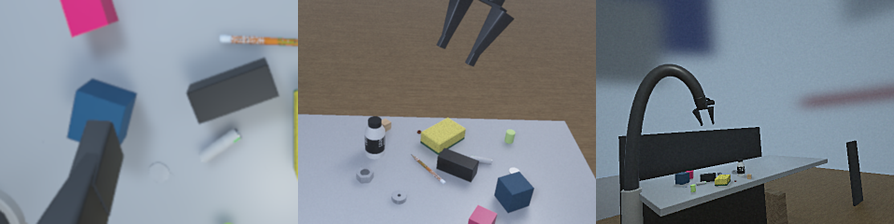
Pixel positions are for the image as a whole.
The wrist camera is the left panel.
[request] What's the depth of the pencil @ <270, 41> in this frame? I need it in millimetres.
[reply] ~408 millimetres.
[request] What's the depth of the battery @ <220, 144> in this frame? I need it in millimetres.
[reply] ~446 millimetres.
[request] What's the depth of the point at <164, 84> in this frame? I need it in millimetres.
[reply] ~451 millimetres.
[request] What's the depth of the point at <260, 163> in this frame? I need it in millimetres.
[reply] ~459 millimetres.
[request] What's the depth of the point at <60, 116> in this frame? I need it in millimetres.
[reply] ~488 millimetres.
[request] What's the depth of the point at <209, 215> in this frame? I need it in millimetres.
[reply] ~492 millimetres.
